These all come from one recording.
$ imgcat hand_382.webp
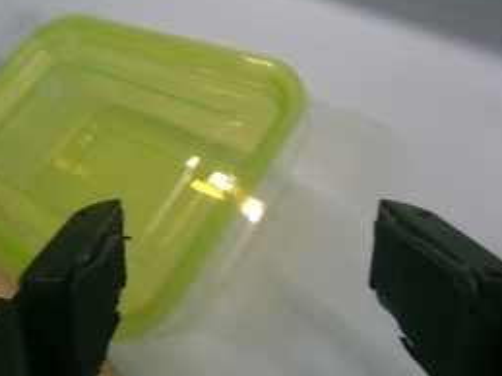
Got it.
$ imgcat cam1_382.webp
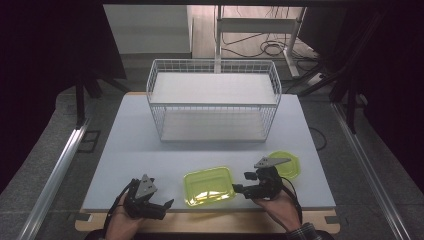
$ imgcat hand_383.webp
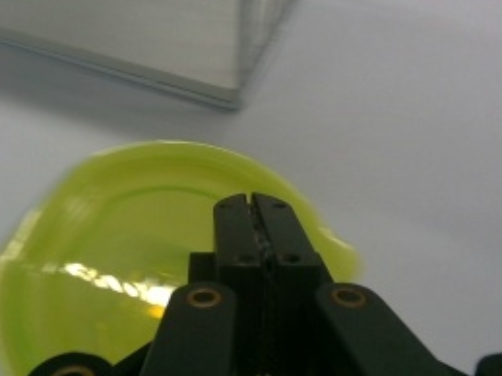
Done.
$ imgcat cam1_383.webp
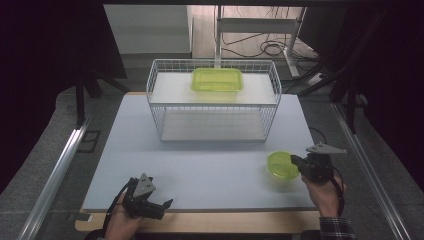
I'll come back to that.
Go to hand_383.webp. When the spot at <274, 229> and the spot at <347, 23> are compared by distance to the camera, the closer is the spot at <274, 229>.
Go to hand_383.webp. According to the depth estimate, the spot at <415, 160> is 247 mm from the camera.
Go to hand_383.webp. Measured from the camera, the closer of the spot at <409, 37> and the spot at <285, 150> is the spot at <285, 150>.
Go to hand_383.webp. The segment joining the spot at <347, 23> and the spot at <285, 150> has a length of 129 mm.
